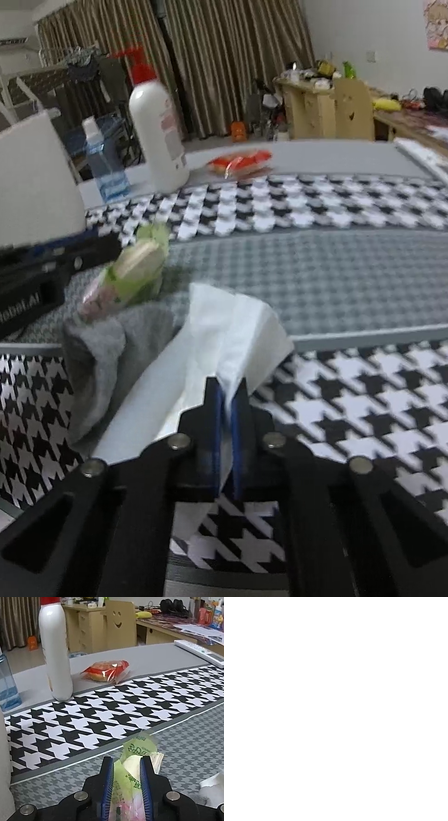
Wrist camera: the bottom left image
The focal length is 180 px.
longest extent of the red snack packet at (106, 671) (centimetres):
8.7
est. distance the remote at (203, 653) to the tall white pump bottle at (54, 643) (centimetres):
37.3
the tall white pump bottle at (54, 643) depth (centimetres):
20.9
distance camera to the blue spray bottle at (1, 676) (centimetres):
22.1
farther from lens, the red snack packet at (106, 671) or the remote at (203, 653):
remote
